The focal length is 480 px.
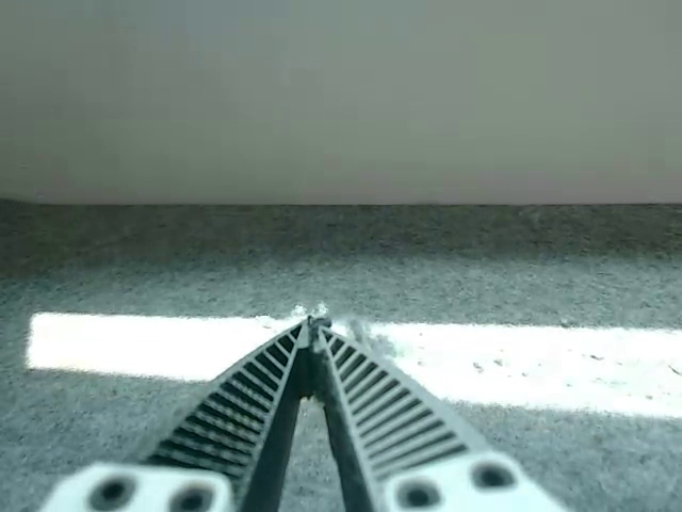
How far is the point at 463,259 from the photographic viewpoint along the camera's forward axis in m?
0.39

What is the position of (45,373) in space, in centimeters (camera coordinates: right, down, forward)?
(-18.6, 7.4, 30.4)

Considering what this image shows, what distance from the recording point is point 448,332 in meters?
0.32

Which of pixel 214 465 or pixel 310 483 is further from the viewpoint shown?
pixel 310 483

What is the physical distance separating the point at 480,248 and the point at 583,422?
177 millimetres

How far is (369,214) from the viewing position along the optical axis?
462 mm

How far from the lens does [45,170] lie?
49.7 centimetres

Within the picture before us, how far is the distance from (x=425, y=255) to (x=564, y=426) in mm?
177

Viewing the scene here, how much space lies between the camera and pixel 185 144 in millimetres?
467

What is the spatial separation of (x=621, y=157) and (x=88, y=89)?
1.607ft

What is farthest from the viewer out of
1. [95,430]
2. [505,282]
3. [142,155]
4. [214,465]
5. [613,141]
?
[142,155]

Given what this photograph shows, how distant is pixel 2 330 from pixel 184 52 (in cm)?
26.3

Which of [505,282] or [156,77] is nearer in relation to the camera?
[505,282]

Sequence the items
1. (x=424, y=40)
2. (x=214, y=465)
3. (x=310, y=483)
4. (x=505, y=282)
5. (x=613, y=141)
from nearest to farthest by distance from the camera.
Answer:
(x=214, y=465), (x=310, y=483), (x=505, y=282), (x=424, y=40), (x=613, y=141)

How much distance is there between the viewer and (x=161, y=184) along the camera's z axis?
1.617 feet

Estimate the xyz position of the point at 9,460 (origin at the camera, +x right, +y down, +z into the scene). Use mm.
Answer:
(-174, 107, 251)

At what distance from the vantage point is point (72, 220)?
48.2 centimetres

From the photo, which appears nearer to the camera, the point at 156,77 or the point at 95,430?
the point at 95,430

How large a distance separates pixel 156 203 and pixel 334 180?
191 millimetres

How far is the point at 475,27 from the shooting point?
0.39 metres

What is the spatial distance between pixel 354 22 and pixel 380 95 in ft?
0.20

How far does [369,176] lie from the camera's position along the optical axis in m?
0.47

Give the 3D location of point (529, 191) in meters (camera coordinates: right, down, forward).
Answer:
(0.179, -0.061, 0.460)
